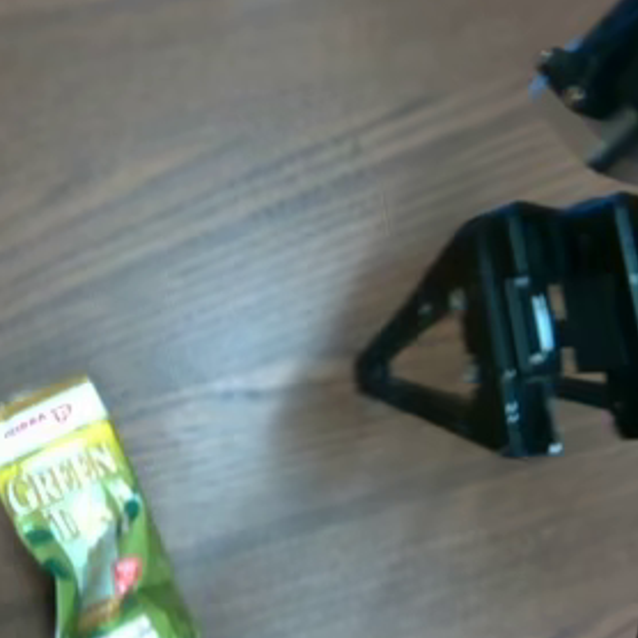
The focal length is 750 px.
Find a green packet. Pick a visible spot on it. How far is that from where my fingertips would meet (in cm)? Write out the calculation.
Where the fingertips would meet: pixel (229, 622), depth ≈ 9.5 cm
Green packet: pixel (67, 489), depth ≈ 30.2 cm
Ahead = object depth - fingertip depth = 30.2 - 9.5 = 20.7 cm
Right of the fingertips ≈ -6.8 cm
Down from the fingertips ≈ 1.9 cm
Total distance = √(ahead² + right² + down²) = √(20.7² + (-6.8)² + 1.9²) = 21.9 cm
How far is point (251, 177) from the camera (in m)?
0.383
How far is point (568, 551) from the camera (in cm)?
37.1
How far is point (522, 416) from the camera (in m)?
0.207
